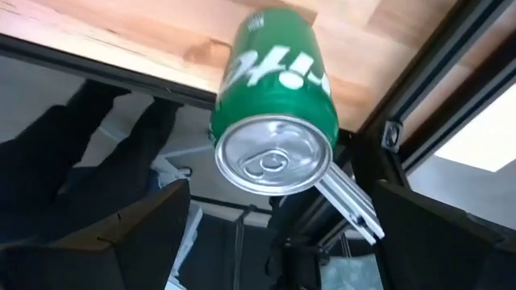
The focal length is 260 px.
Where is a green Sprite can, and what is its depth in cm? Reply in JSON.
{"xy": [275, 122], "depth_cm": 11.2}
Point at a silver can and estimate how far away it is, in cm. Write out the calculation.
Location: (272, 149)
Endpoints: (215, 155), (331, 155)
Apparent size = 331 − 215 = 116 px
Actual size ≈ 5.6 cm
Distance from the camera = focal length × actual size ÷ apparent size = 260 × 5.6 ÷ 116 = 12.6 cm
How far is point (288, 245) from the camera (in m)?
0.407
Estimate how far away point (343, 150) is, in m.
0.285
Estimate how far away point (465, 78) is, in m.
0.221
